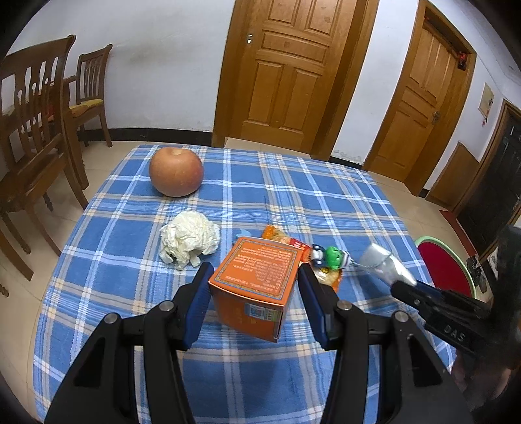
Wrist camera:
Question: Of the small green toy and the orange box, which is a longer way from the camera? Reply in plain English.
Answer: That would be the small green toy.

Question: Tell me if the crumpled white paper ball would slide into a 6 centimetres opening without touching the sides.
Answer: Yes.

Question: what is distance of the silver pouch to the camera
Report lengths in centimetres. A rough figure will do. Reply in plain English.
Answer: About 18 centimetres from the camera.

